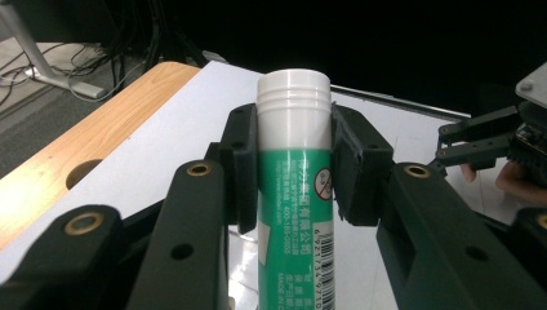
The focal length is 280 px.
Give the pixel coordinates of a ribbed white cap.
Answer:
(293,97)

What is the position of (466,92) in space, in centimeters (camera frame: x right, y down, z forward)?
(59.9, -19.5, 86.3)

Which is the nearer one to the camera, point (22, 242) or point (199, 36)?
point (22, 242)

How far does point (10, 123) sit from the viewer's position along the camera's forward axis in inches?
47.52

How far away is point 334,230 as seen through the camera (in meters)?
0.262

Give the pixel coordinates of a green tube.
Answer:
(296, 213)

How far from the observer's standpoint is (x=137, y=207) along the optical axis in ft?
0.881

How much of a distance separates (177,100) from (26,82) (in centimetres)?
153.7

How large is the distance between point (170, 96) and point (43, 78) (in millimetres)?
1383

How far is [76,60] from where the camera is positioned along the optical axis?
5.041 ft

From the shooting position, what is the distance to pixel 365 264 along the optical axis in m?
0.240

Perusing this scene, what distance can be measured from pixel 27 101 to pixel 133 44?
1.852ft

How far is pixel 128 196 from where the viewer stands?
276 mm

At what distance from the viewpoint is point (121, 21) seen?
1.392 m

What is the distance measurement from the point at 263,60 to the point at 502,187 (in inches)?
39.94

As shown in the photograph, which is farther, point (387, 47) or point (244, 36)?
point (244, 36)

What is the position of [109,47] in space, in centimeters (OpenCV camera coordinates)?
(-91.4, -59.9, 154.2)

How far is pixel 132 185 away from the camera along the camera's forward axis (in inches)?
11.24

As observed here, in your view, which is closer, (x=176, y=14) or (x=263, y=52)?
(x=263, y=52)
